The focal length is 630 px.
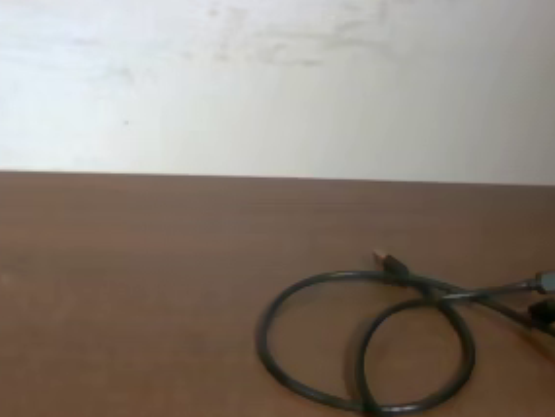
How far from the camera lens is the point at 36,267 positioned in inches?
18.01

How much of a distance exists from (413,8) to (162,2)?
0.219 meters

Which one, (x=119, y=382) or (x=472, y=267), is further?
(x=472, y=267)

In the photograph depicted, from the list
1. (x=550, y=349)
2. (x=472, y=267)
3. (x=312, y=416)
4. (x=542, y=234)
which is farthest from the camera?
(x=542, y=234)

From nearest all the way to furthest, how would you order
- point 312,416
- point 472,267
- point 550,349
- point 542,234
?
point 312,416, point 550,349, point 472,267, point 542,234

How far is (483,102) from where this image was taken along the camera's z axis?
0.616 m

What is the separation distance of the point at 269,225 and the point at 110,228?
13.4 centimetres

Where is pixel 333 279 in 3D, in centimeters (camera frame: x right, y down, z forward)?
(4.1, 5.3, 46.9)

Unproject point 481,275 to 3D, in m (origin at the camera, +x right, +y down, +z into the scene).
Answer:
(0.156, 0.052, 0.489)

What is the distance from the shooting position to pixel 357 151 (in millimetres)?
628

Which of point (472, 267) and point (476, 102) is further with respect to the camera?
point (476, 102)

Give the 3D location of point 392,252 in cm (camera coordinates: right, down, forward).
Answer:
(9.2, 3.6, 51.3)

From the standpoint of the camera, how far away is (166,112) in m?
0.599

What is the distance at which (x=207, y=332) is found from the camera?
1.317 feet

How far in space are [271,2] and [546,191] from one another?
32.8cm

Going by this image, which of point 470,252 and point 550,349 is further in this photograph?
point 470,252

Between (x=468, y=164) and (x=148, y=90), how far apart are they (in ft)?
1.046

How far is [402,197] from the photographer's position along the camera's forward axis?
61.0 cm

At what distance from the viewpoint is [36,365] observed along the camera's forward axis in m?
0.360

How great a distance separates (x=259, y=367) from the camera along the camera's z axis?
0.373 meters

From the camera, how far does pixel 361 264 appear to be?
494 millimetres

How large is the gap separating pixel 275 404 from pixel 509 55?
0.412 meters

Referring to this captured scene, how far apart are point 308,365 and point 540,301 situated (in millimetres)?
167
